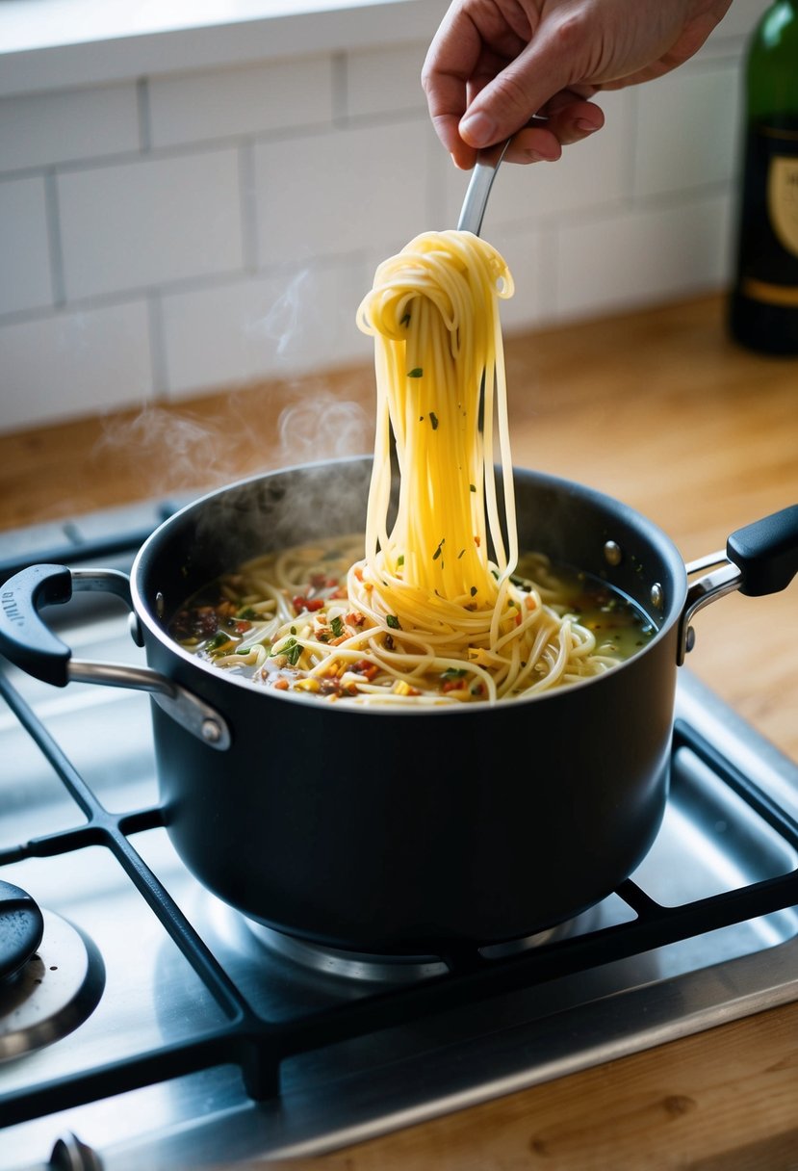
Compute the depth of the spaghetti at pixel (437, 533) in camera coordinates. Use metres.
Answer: Somewhere near 0.944 m.
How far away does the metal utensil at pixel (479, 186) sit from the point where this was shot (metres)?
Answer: That's 0.899 m.
